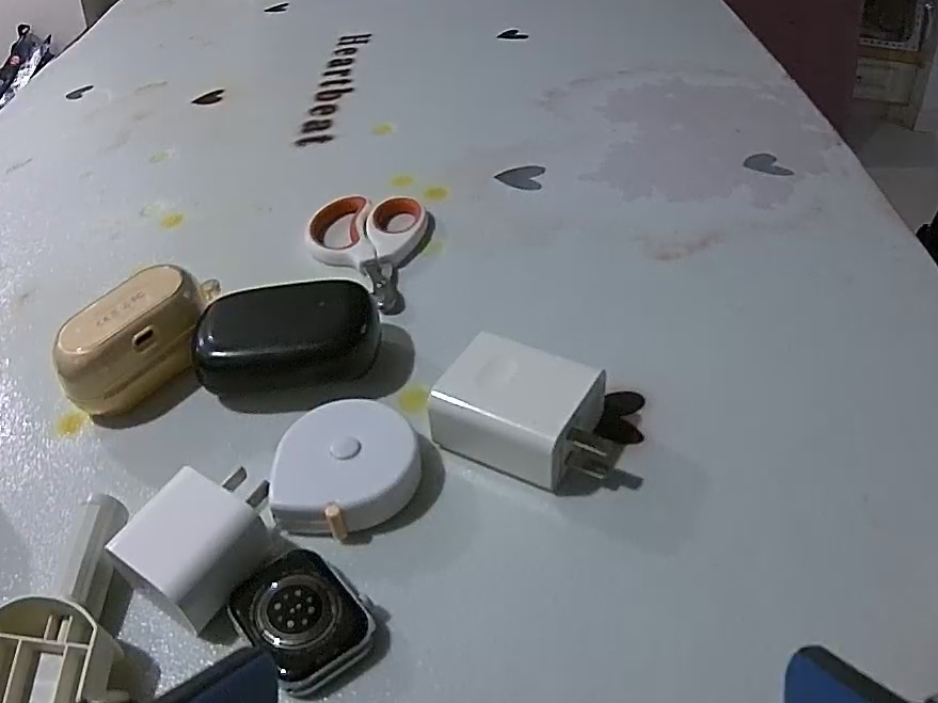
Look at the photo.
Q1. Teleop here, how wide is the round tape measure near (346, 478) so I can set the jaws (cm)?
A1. 5.4 centimetres

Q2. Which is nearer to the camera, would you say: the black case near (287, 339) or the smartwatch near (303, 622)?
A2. the smartwatch

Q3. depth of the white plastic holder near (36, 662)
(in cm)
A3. 22.0 centimetres

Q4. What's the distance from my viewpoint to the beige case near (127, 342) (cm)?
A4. 29.0 centimetres

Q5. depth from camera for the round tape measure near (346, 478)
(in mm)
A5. 267 millimetres

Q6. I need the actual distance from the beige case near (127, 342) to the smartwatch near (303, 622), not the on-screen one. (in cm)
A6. 14.6 centimetres

